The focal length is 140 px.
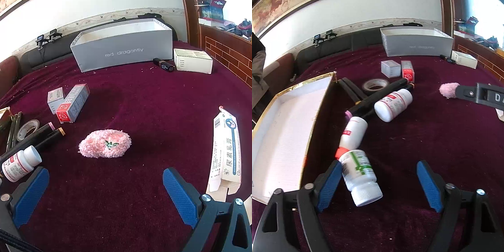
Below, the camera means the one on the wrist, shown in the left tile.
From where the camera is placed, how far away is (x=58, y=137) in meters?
0.20

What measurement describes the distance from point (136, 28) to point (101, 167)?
0.51 metres

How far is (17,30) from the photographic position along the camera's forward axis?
102.8 centimetres

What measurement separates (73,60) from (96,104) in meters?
0.40

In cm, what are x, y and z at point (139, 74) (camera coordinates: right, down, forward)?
(3.8, -12.8, 32.7)

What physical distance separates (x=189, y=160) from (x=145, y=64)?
12.01 inches

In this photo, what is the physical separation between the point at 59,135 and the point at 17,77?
5.753 feet

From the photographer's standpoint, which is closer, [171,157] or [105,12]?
[171,157]

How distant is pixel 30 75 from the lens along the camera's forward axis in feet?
1.79

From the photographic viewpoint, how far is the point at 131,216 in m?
0.12

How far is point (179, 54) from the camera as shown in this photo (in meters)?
0.30

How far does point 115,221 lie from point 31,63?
68.76 inches

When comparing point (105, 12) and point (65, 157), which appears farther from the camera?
point (105, 12)

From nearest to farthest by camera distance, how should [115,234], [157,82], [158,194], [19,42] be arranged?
[115,234], [158,194], [157,82], [19,42]

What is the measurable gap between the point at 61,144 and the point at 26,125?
10.8 centimetres

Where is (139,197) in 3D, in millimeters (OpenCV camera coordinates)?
(17, 75, 133)

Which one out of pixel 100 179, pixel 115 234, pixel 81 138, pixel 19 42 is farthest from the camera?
pixel 19 42

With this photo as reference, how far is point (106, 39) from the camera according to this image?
0.31m

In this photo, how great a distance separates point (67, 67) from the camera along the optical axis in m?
0.45

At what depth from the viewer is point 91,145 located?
148 mm

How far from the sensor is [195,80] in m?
0.28

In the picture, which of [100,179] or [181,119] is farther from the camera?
[181,119]

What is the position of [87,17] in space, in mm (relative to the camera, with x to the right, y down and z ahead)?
(-378, -1259, 1179)
